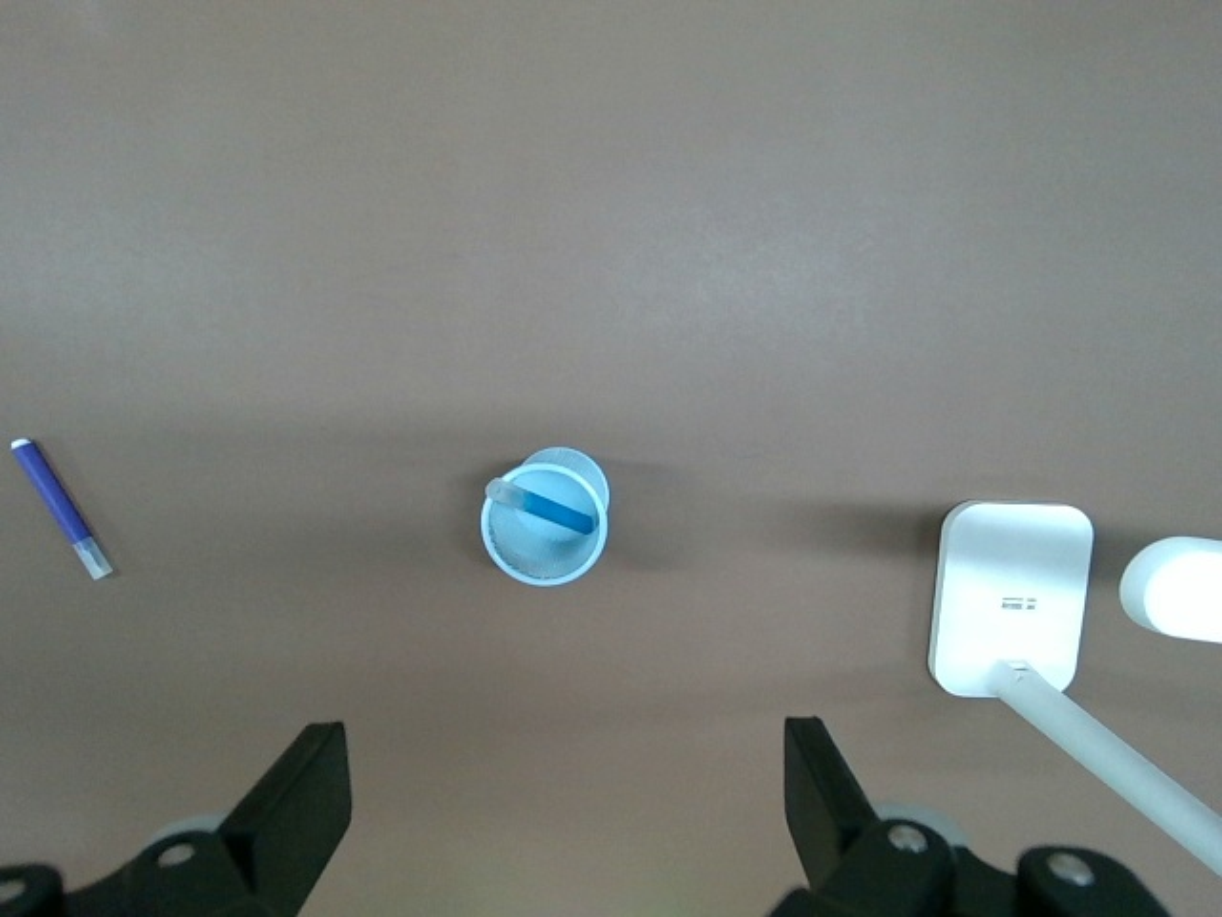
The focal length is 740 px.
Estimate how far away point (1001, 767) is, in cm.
64.0
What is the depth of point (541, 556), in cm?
57.2
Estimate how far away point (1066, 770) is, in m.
0.638
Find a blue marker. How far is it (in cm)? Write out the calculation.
Pixel: (27, 453)
Opposite edges: (19, 440), (105, 575)
Span in the image = √((105 − 19)² + (575 − 440)²) = 160 px
Physical span ≈ 13.2 cm
Distance from the camera = focal length × physical span ÷ span in the image = 740 × 13.2 ÷ 160 = 61.0 cm
